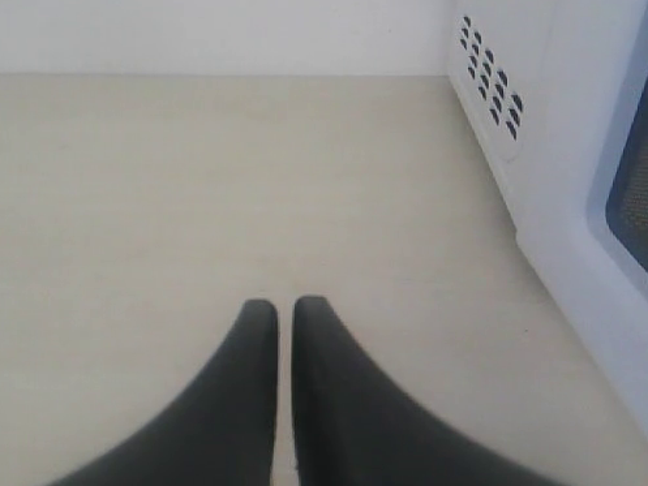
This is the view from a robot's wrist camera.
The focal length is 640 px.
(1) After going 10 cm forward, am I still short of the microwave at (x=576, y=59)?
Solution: Yep.
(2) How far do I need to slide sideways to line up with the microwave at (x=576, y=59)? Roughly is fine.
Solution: 6 in to the right.
